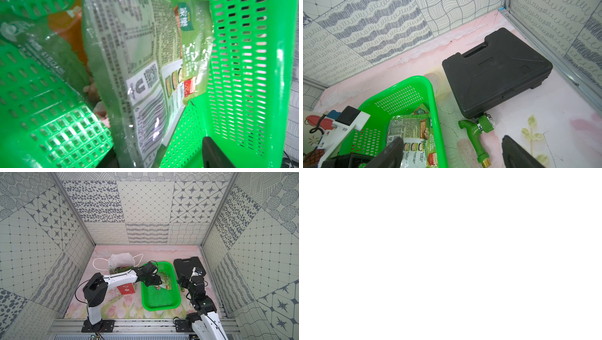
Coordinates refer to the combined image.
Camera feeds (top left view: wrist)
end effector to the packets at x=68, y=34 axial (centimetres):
2.5
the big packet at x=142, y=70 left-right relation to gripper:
left
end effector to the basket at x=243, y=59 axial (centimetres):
7.0
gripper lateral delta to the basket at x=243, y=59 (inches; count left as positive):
-3.4
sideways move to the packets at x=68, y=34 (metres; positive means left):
0.064
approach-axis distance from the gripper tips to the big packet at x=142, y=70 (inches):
0.2
